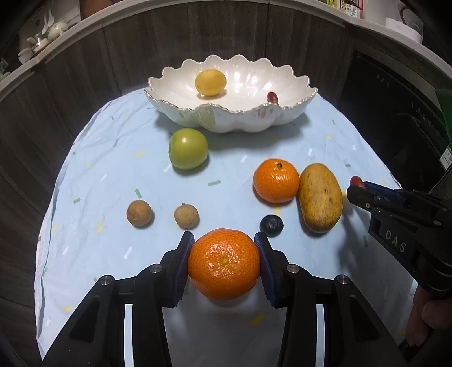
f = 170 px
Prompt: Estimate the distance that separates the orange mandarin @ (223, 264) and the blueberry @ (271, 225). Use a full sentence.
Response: Taking depth into account, the orange mandarin @ (223, 264) and the blueberry @ (271, 225) are 77 millimeters apart.

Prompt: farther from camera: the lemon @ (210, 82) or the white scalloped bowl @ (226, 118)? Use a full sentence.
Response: Between the white scalloped bowl @ (226, 118) and the lemon @ (210, 82), the one that lies farther from the camera is the lemon.

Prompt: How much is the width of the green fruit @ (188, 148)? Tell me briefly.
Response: Edge to edge, the green fruit @ (188, 148) spans 44 millimeters.

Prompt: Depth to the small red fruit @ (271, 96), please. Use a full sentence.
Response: From the lens, the small red fruit @ (271, 96) is about 278 millimeters away.

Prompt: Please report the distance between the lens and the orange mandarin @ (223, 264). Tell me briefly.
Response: The depth of the orange mandarin @ (223, 264) is 86 millimeters.

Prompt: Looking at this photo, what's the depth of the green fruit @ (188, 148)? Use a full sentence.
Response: Seen from the camera, the green fruit @ (188, 148) lies at a depth of 176 millimeters.

